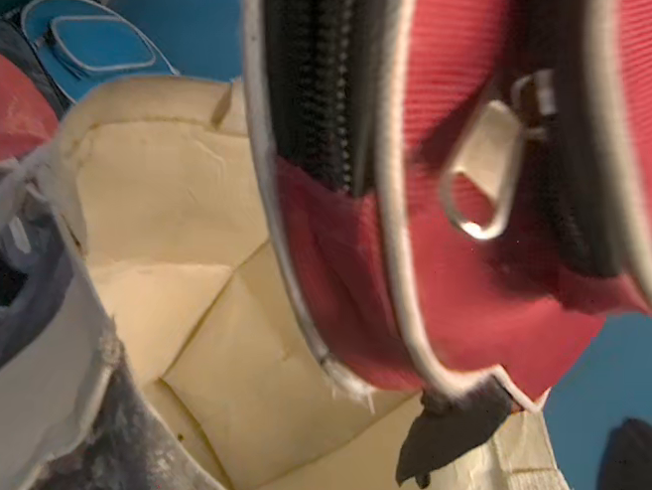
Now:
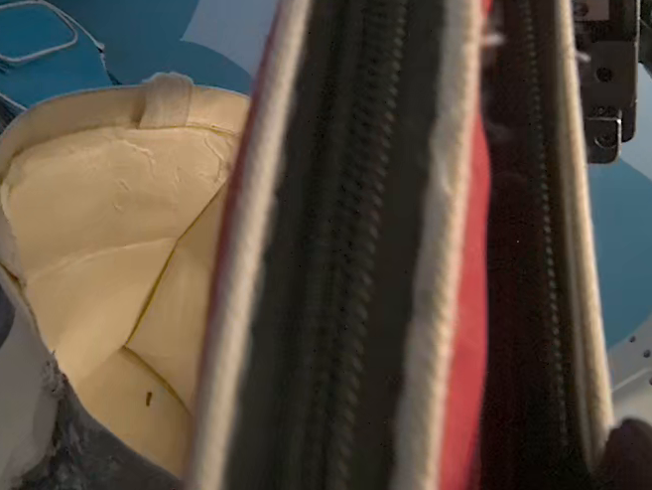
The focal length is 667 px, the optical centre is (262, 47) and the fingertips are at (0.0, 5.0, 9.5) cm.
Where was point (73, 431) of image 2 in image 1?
[122, 414]
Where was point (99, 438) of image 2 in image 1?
[150, 427]
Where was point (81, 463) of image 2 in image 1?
[124, 455]
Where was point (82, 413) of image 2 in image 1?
[134, 395]
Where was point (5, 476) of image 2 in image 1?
[34, 460]
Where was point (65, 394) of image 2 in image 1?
[120, 365]
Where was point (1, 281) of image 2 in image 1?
[64, 242]
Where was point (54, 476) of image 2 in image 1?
[87, 471]
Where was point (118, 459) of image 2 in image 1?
[168, 458]
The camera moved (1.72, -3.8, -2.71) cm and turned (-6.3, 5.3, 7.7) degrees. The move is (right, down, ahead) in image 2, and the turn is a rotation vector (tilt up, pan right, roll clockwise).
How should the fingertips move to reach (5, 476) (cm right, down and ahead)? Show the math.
In image 1: (34, 460)
Lens distortion: small, but non-square pixels can throw off triangulation
Estimated depth ≈ 24.5 cm
Right of the camera ≈ -9.4 cm
Down from the camera ≈ 14.7 cm
From the fingertips = (right, down, depth) − fingertips = (-9.4, 14.7, 24.5) − (0.0, 5.0, 9.5) = (-9.4, 9.7, 15.0) cm
If I closed now, would that point be between the fingertips? no
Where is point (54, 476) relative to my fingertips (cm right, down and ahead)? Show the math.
In image 1: (87, 471)
Lens distortion: small, but non-square pixels can throw off triangulation
Estimated depth ≈ 23.8 cm
Right of the camera ≈ -7.4 cm
Down from the camera ≈ 14.3 cm
From the fingertips = (right, down, depth) − fingertips = (-7.4, 14.3, 23.8) − (0.0, 5.0, 9.5) = (-7.4, 9.3, 14.3) cm
If I closed now, would that point be between the fingertips? no
